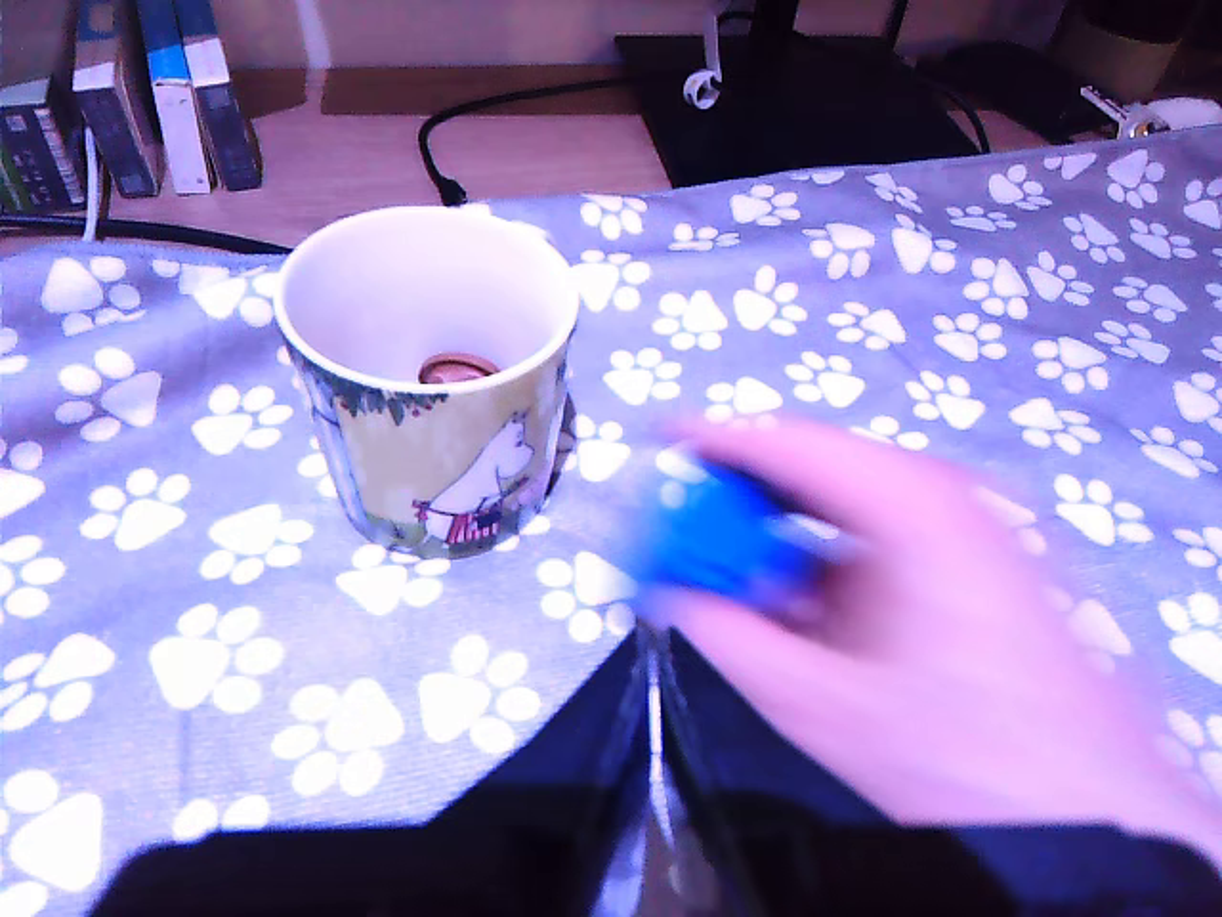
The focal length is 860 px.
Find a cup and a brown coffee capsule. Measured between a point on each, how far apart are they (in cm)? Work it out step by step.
Cup: at (396, 297), depth ≈ 27.8 cm
Brown coffee capsule: at (447, 367), depth ≈ 29.5 cm
Offset across the image ≈ 2.5 cm
Depth offset = 29.5 − 27.8 = 1.7 cm
Straight-line distance = √(offset across the image² + depth offset²) = √(2.5² + 1.7²) = 3.0 cm
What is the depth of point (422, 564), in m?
0.272
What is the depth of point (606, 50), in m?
0.541
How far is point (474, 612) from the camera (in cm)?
26.2
